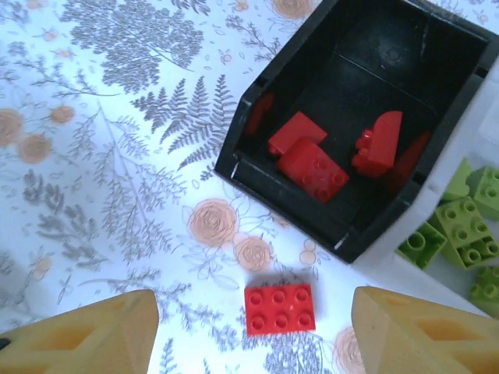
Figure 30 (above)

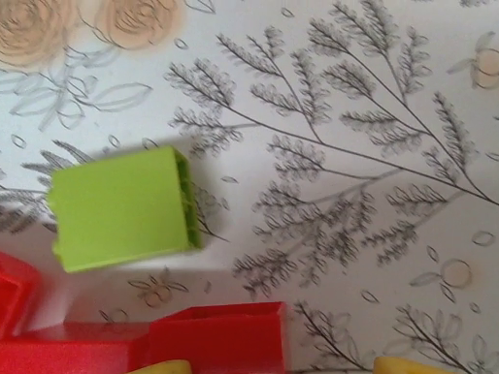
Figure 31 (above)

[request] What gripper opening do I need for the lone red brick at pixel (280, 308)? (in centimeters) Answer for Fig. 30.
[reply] Probably around 3.2 cm.
